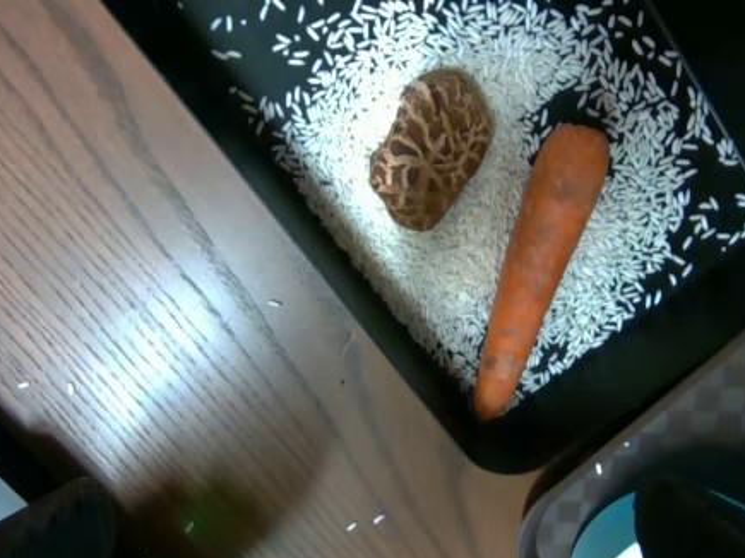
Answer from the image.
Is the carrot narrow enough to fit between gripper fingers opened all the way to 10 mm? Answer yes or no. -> no
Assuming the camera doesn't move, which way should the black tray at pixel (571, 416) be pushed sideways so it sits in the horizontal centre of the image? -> left
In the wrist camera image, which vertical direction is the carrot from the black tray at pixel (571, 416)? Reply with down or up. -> up
